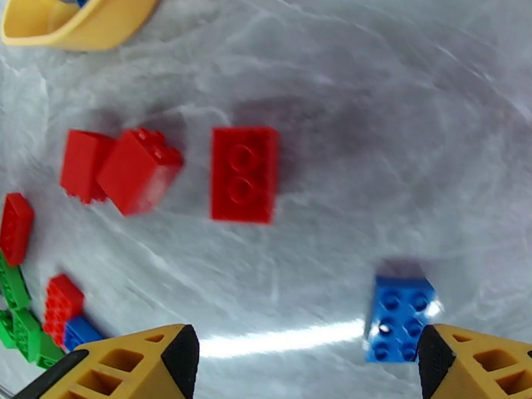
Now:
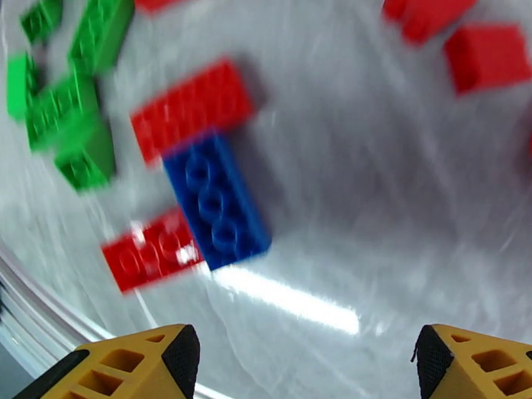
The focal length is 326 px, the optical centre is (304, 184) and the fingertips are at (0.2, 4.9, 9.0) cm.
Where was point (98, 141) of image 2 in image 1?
[46, 345]
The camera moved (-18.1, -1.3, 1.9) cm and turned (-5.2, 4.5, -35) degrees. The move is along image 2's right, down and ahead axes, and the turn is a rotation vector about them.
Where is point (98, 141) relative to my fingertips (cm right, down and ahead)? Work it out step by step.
In image 1: (46, 345)
Lens distortion: too large to triangulate
Depth ≈ 15.8 cm
Right of the camera ≈ -12.1 cm
Down from the camera ≈ -2.5 cm
From the fingertips = (right, down, depth) - fingertips = (-12.1, -2.5, 15.8) - (0.2, 4.9, 9.0) = (-12.3, -7.4, 6.8) cm
Would closing now pinch that exact spot? no
